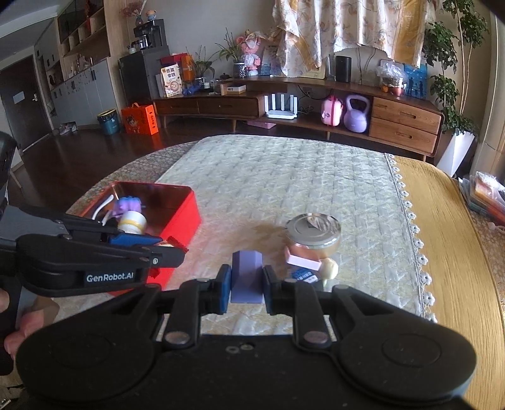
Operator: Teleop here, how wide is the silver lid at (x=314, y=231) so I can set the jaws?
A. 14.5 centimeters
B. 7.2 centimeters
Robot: B
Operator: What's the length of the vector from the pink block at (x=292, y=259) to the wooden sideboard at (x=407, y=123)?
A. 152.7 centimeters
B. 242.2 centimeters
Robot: A
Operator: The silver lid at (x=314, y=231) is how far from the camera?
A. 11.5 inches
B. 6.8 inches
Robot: A
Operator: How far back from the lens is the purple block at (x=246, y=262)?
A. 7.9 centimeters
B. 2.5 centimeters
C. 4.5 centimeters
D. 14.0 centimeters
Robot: D
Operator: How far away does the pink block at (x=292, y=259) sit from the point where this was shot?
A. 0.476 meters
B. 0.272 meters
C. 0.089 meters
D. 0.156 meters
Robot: B
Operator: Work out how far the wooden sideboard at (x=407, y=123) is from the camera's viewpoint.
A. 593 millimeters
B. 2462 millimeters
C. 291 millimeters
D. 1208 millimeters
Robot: D
